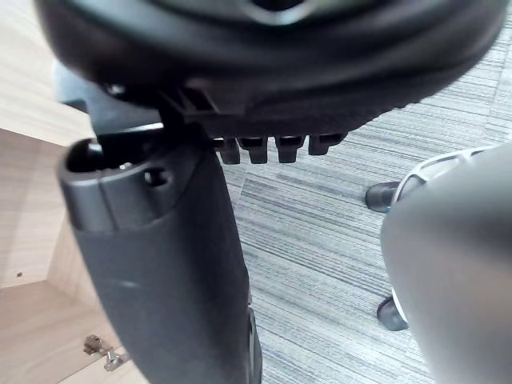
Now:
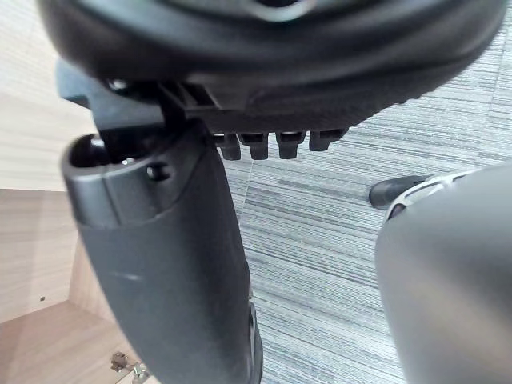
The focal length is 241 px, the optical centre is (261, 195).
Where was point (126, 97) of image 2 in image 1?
on the gripper
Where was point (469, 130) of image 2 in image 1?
[466, 140]
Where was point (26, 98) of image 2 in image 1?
[37, 42]
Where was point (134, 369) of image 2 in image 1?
[107, 353]
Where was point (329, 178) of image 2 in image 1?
[327, 176]
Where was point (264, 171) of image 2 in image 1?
[263, 166]
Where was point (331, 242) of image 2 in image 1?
[324, 239]
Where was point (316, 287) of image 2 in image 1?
[304, 285]
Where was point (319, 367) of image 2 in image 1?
[301, 368]
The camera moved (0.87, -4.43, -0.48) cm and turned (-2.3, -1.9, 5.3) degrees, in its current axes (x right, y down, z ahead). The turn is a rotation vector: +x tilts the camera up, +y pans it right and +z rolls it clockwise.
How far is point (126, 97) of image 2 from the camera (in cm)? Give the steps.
In image 1: it moves with the camera, so can't triangulate
Depth ≈ 5.0 cm
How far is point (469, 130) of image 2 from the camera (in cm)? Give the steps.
In image 1: (466, 140)
Lens distortion: small
Corrected for the turn = (466, 140) rotated by (2.3, 1.9, -5.3) degrees = (476, 108)
Shift in y = 108 - 130 = -22 px
Pixels from centre = 108 - 195 = -87 px
Depth = (focal length · move down - pixels from centre · move ahead) / shift = (241 · (-4.43) - (-87) · (-0.48)) / (-22) = (-1067.63 - 41.76) / (-22) = -1109.39 / (-22) = 50.4 cm
